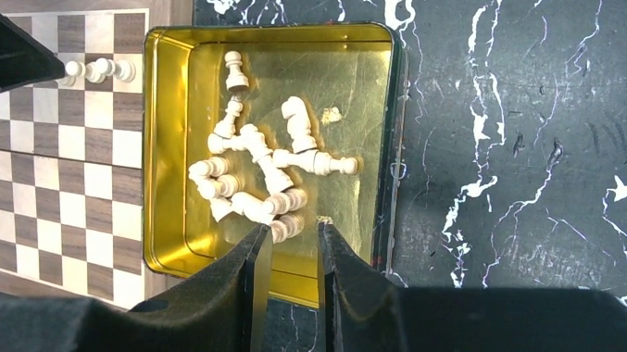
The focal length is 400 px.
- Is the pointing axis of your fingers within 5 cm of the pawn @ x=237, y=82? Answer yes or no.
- no
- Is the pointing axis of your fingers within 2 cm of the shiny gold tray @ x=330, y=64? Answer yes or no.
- no
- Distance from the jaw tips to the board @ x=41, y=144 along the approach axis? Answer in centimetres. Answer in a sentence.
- Along the gripper's pointing direction, the board @ x=41, y=144 lies ahead of the fingertips by 17.4 cm.
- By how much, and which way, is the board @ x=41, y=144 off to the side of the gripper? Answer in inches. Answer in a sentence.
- Measured left/right from the fingertips, the board @ x=41, y=144 sits 9.0 in to the left.
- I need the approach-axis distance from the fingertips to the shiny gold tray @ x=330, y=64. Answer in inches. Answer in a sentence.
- Looking down the gripper's axis, the fingertips are behind the shiny gold tray @ x=330, y=64 by 6.2 in.
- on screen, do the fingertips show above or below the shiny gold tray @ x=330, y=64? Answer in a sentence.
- The fingertips appear below the shiny gold tray @ x=330, y=64 in the picture.
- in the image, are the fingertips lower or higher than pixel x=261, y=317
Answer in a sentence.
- In the image, the fingertips appear higher than pixel x=261, y=317.
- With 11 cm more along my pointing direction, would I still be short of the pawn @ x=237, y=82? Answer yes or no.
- yes
